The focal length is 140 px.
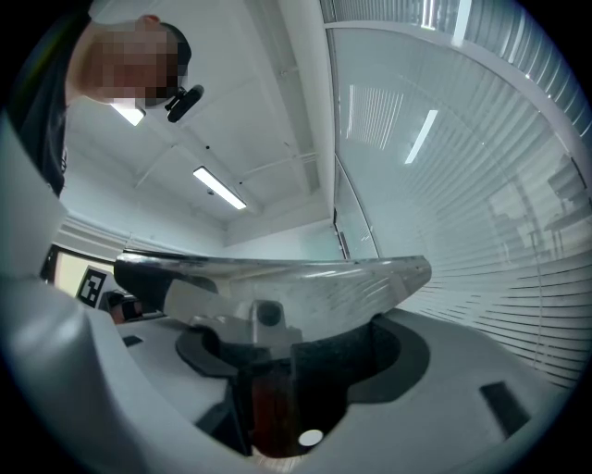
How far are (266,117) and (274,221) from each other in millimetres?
2328

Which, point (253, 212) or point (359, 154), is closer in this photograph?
point (359, 154)

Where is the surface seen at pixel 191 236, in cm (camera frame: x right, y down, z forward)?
(-235.5, 3.3, 273.0)

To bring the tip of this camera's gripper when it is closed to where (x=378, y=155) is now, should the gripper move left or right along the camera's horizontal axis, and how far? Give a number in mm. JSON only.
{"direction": "right", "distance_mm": 447}

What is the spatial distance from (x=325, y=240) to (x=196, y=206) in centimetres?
314.2

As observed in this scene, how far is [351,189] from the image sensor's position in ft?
3.869

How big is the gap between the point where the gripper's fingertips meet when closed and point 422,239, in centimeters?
66.0

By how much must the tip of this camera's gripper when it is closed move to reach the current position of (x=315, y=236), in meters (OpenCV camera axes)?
(0.446, -0.020, 3.006)

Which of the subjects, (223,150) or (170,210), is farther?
(170,210)

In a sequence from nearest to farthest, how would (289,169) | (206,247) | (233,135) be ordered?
(233,135) < (289,169) < (206,247)

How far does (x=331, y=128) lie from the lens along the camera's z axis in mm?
1050

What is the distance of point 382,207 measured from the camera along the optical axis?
2.551 ft

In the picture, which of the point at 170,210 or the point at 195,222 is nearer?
the point at 170,210

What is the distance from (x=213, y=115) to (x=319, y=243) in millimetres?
2943

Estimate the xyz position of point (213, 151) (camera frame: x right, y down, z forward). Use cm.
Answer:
(-135.5, -136.6, 188.5)

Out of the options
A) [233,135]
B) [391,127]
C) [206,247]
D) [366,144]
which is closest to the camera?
[391,127]

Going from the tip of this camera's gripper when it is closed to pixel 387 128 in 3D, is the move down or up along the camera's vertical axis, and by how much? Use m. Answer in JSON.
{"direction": "up", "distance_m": 0.528}

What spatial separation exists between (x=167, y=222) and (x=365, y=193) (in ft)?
10.805

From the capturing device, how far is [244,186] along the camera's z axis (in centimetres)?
288.6

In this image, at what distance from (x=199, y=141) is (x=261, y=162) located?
44.15 inches

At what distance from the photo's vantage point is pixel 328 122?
41.89 inches

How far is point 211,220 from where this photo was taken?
3387 millimetres

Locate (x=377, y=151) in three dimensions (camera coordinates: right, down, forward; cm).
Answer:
(43.2, -44.4, 61.5)

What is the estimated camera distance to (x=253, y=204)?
3323mm

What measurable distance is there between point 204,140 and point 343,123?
2.010 meters

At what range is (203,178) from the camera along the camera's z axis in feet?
5.515

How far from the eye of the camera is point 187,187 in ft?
7.611
